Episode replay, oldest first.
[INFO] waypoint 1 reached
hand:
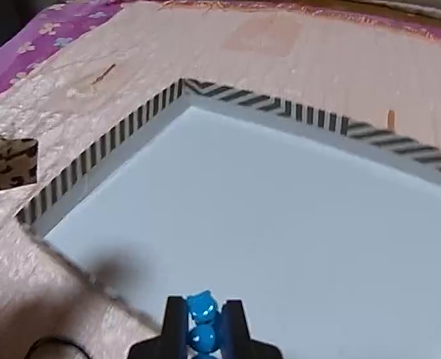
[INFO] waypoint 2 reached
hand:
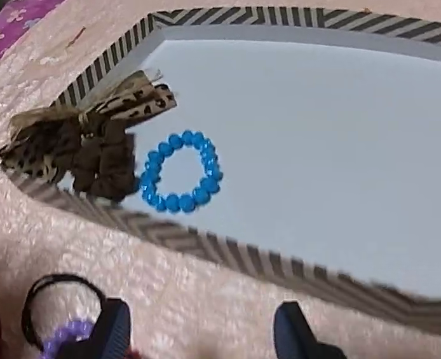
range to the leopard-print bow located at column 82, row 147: 27.0 centimeters
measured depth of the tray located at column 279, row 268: 16.6 centimeters
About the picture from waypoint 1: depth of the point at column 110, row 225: 30.9 centimeters
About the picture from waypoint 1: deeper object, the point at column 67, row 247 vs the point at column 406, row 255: the point at column 67, row 247
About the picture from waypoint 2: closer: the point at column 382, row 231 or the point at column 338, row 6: the point at column 382, row 231
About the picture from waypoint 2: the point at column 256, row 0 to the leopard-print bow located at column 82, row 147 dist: 29.2 centimeters
